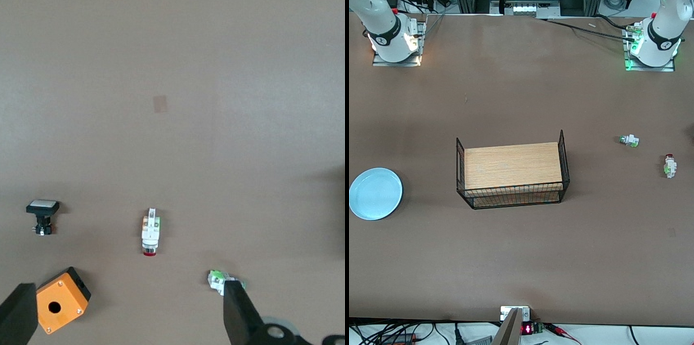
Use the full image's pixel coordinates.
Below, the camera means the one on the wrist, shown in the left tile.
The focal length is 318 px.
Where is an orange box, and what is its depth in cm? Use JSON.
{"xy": [61, 300], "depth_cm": 53.6}
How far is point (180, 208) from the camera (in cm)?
58.2
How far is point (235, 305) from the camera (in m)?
0.13
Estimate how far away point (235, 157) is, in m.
0.57
